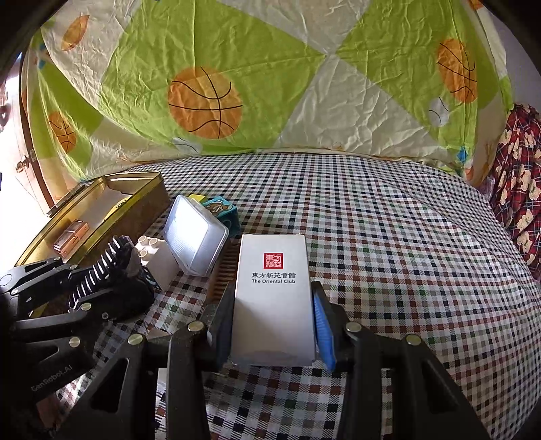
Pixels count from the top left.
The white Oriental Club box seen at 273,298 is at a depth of 10.3 centimetres.
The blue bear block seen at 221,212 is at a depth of 20.8 centimetres.
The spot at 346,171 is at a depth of 33.2 centimetres.
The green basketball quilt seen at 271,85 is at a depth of 30.1 centimetres.
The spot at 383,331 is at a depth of 13.1 centimetres.
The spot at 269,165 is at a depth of 36.8 centimetres.
